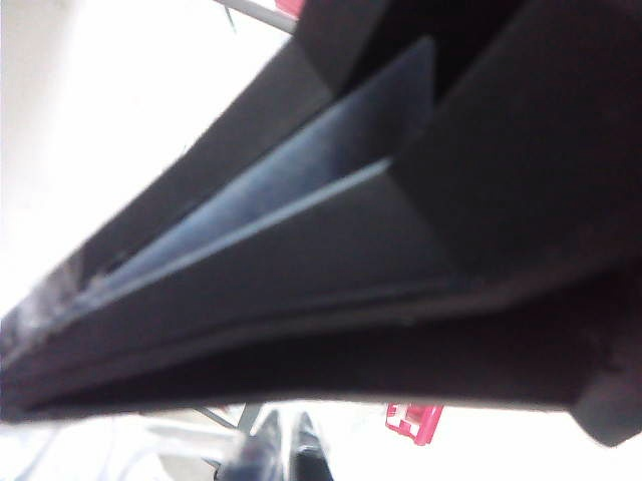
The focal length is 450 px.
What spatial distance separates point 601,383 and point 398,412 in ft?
2.157

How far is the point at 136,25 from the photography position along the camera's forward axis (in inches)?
14.02

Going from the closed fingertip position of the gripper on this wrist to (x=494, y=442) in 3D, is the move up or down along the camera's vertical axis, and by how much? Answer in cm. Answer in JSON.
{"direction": "down", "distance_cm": 37.2}

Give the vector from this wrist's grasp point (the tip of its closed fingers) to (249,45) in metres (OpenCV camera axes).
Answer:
(-0.049, -0.181, 0.237)

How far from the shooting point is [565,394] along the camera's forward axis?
0.233ft

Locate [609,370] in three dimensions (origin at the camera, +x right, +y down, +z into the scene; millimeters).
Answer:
(38, 18, 63)

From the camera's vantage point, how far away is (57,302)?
5.3cm

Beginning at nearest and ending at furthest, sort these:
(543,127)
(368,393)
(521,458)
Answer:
(543,127)
(368,393)
(521,458)

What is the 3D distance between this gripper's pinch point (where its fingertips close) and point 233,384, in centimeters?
4.3

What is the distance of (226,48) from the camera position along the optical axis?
33.9 centimetres

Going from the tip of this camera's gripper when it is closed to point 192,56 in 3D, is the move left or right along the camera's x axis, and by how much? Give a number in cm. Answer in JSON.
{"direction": "left", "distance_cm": 9.6}

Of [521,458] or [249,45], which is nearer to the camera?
[249,45]

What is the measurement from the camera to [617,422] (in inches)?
2.59

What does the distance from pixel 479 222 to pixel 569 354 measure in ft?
0.129

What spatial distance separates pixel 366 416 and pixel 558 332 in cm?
61.5

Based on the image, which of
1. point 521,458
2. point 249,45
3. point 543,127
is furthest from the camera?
point 521,458

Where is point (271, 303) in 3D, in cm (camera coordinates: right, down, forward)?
(-0.6, 0.6, 4.6)

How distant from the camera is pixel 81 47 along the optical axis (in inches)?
15.27

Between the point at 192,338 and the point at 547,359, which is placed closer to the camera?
the point at 192,338

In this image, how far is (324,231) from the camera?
0.046m

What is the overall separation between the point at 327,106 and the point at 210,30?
31.9cm

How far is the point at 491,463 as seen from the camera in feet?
2.947

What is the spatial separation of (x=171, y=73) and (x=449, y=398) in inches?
14.59

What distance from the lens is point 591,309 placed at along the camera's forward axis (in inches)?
2.39

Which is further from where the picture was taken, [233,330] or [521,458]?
[521,458]

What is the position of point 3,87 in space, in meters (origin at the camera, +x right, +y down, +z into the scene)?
(-0.281, -0.133, 0.391)

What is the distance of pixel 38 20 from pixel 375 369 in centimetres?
44.1
